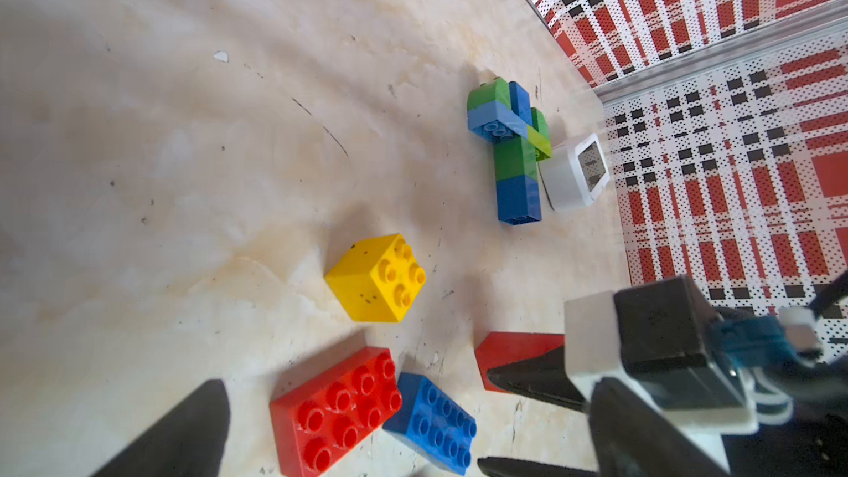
gripper advance to level with the larger yellow square brick near (x=375, y=280) (cm)	8
the larger yellow square brick near (x=375, y=280) L/R	left
